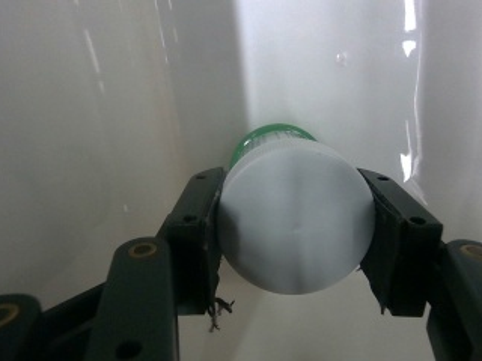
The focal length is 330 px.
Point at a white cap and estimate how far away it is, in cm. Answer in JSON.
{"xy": [297, 212], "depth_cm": 8.3}
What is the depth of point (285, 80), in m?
0.14
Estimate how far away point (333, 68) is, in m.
0.14
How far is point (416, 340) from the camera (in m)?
0.19
